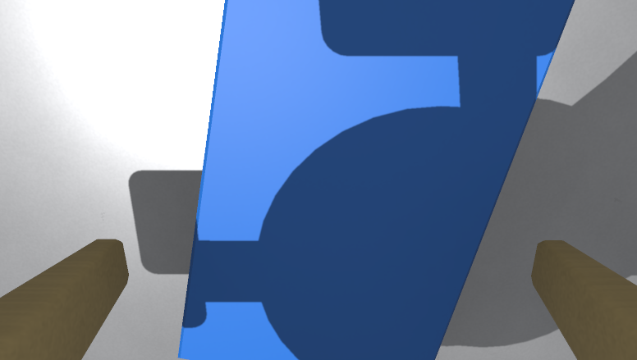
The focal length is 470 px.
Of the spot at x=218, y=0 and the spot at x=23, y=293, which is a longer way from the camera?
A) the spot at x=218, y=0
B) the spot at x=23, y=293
A) the spot at x=218, y=0
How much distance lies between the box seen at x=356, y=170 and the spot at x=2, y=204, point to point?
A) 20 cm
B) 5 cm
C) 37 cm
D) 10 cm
D) 10 cm
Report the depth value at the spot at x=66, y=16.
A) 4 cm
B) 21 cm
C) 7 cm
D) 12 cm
D) 12 cm
